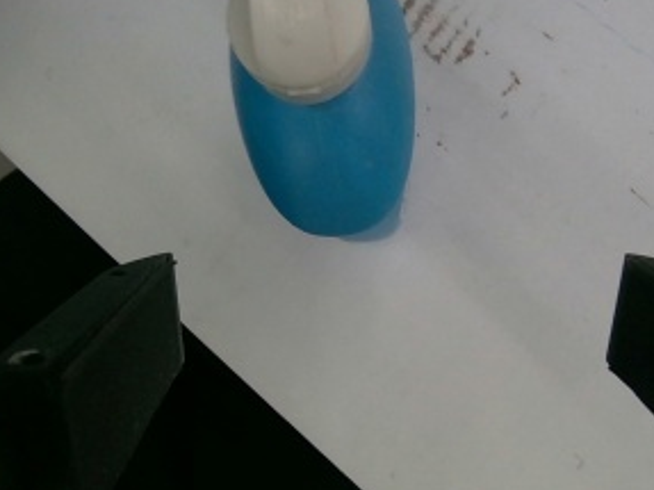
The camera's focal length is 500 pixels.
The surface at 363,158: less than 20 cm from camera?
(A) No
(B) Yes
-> (B) Yes
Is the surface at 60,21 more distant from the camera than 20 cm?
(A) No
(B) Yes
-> (B) Yes
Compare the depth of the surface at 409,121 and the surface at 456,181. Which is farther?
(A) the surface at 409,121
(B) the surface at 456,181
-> (B) the surface at 456,181
